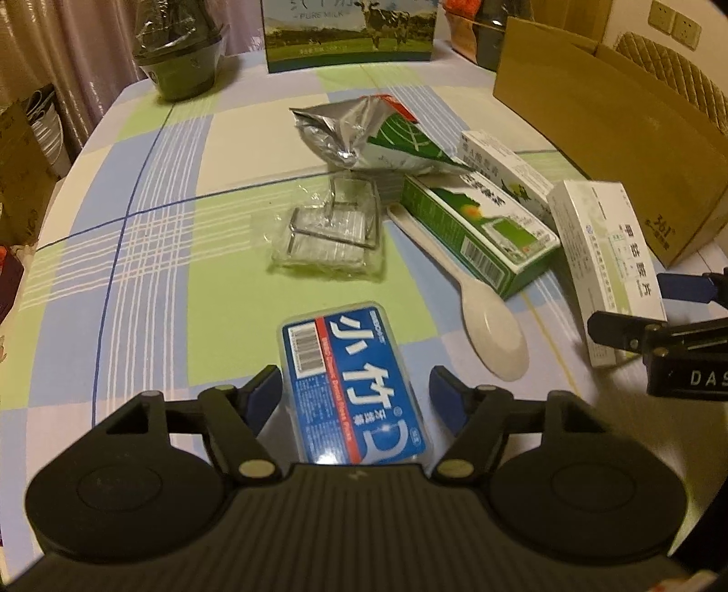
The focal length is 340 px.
What is the direct line distance between the blue box near [353, 387] and pixel [214, 363], in centimetres? Digits only.
Answer: 9.1
Find the depth of the blue box near [353, 387]. Report lengths in centimetres. Digits only.
Answer: 13.8
From where the camera sits, does pixel [479, 418] lie nearer than pixel [252, 512]? True or false?
Answer: false
Verify: pixel [239, 167] has smaller depth from the camera than pixel [214, 363]. True or false?
Answer: false
What's the z-distance of pixel [491, 356] from the camera, in centimetres? Digits only.
Answer: 17.6
